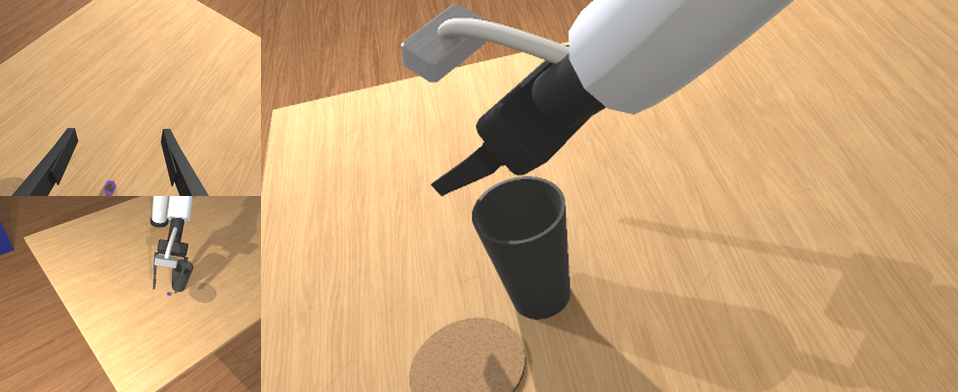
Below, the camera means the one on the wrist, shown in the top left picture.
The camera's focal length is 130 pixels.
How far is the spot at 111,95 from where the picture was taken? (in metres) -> 0.204 m
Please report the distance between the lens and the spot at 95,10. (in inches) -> 10.3 in
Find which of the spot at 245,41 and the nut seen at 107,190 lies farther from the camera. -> the spot at 245,41
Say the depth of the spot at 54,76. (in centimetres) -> 21.4 cm
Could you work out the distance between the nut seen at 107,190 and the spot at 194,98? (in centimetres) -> 17.1 cm
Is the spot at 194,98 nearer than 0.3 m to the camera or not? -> yes
